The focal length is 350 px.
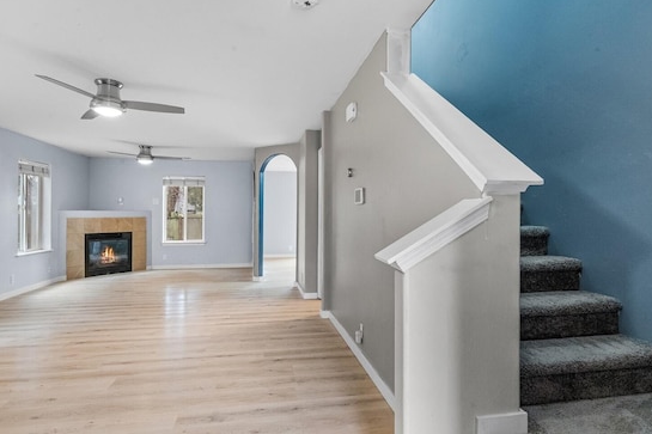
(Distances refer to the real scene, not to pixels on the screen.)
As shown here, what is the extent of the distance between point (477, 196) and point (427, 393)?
2.61ft

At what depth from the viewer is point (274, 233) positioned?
10.6 meters

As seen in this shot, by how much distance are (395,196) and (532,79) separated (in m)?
1.46

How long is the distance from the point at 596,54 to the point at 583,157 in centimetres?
60

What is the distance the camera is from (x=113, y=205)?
809 cm

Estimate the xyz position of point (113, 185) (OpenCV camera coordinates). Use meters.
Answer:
(-4.74, -0.68, 8.08)

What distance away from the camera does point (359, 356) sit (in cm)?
293

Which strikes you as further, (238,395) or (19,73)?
(19,73)

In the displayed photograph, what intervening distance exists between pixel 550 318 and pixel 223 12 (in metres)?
2.59

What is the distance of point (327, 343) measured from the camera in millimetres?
3384

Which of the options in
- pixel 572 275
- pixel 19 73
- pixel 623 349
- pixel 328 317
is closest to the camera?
pixel 623 349

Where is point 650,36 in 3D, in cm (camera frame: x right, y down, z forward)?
(165, -92, 180)

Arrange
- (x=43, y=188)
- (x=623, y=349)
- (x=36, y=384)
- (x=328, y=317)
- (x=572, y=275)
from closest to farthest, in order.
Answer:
(x=623, y=349) < (x=572, y=275) < (x=36, y=384) < (x=328, y=317) < (x=43, y=188)

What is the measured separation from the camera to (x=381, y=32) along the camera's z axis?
8.00 feet

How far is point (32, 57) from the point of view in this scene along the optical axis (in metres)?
2.88

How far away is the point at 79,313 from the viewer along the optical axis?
177 inches

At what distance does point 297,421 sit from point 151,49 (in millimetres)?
2801

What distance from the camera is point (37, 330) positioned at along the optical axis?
3828 millimetres

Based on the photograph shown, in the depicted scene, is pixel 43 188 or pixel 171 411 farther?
pixel 43 188

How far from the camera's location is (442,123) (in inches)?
69.4

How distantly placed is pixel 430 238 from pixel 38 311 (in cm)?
533

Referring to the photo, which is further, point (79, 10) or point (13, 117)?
point (13, 117)

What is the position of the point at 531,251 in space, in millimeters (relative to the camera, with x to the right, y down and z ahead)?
(1419, 241, 2397)
